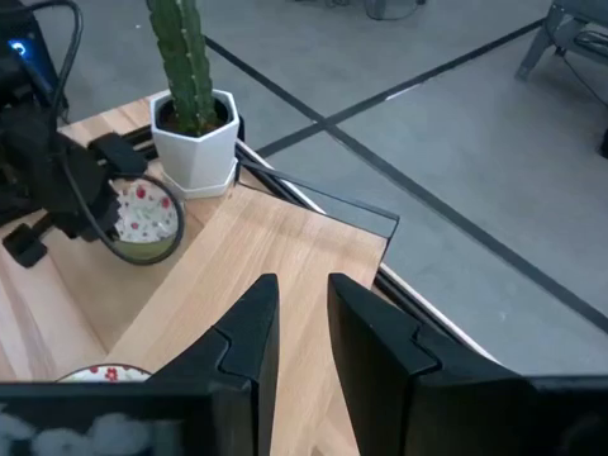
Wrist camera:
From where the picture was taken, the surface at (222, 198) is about 0.696 metres away.
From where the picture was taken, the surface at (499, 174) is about 2.200 metres away.
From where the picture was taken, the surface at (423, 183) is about 2.096 metres away.
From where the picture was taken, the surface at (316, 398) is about 0.362 metres away.
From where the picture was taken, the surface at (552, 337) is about 1.606 metres away.
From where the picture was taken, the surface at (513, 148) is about 2.347 metres away.
